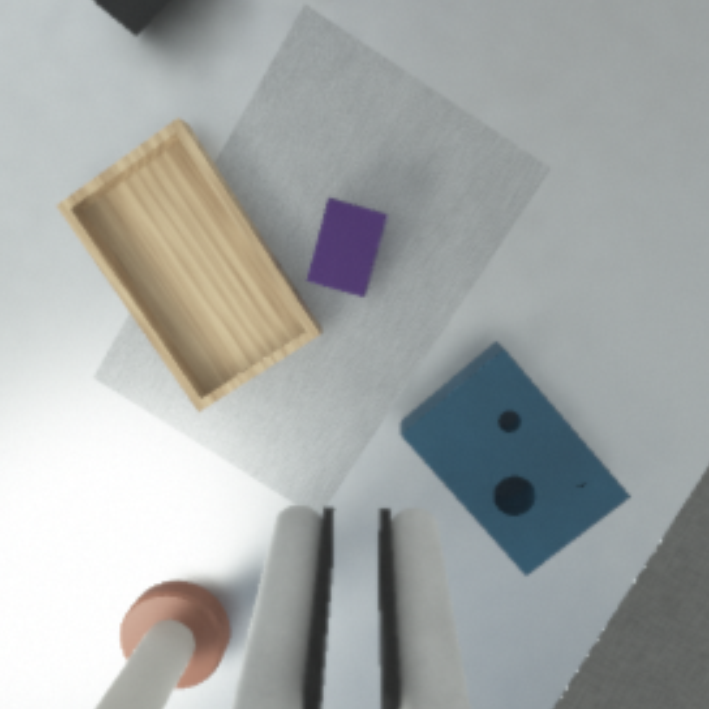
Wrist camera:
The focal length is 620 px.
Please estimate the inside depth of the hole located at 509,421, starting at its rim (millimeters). approximately 17 mm
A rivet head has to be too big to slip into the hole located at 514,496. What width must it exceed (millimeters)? approximately 31 mm
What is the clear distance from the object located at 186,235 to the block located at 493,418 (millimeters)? approximately 94 mm
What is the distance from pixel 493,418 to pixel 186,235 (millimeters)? approximately 271 mm
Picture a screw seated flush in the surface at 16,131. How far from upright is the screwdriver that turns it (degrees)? approximately 0 degrees
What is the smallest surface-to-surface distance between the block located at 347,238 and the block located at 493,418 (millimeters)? approximately 93 mm
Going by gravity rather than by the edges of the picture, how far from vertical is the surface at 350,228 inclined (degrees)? approximately 90 degrees
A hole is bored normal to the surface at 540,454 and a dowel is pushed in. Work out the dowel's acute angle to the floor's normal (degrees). approximately 0 degrees
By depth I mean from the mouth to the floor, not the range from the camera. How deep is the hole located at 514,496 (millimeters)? approximately 37 mm
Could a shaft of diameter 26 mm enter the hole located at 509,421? nope
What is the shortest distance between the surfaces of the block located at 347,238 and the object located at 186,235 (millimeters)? approximately 16 mm
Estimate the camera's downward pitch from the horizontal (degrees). approximately 80 degrees
